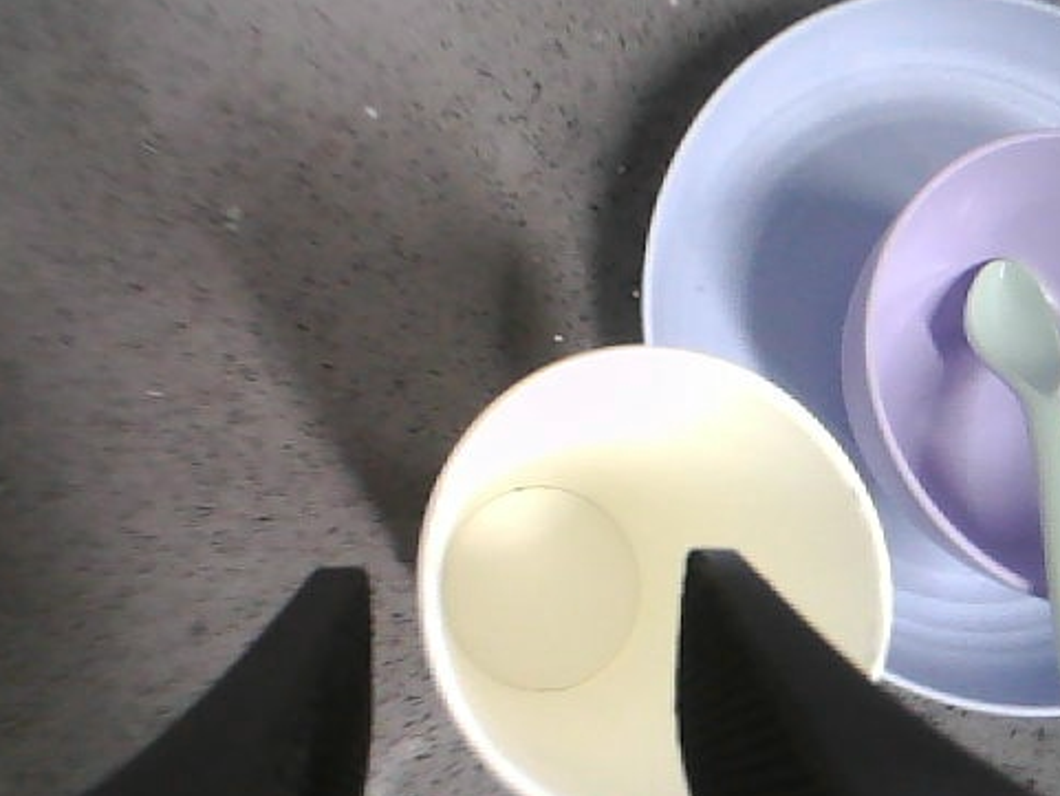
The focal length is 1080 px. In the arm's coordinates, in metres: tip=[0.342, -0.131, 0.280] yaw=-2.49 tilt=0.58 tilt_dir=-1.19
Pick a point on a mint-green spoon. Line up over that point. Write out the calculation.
Mint-green spoon: at (1012, 325)
Where the gripper would land: (445, 591)
Offset right in the image ≈ 0.186 m
Offset up in the image ≈ 0.077 m
Image right, in the arm's axes = (cos(yaw), sin(yaw)) = (cos(-2.49), sin(-2.49)) = (-0.795, -0.606)
Image up, in the arm's axes = (-sin(yaw), cos(yaw)) = (0.606, -0.795)
Move = offset right × image right + offset up × image up = 0.186 × (-0.795, -0.606) + 0.077 × (0.606, -0.795) = (-0.101, -0.174) m
Goal = tip + move = (0.342, -0.131) + (-0.101, -0.174) = (0.241, -0.305) m
Length of the move = √((-0.101)² + (-0.174)²) = 0.201 m
Lined up already (within 0.02 m)? 0.201 ≥ 0.02, so no
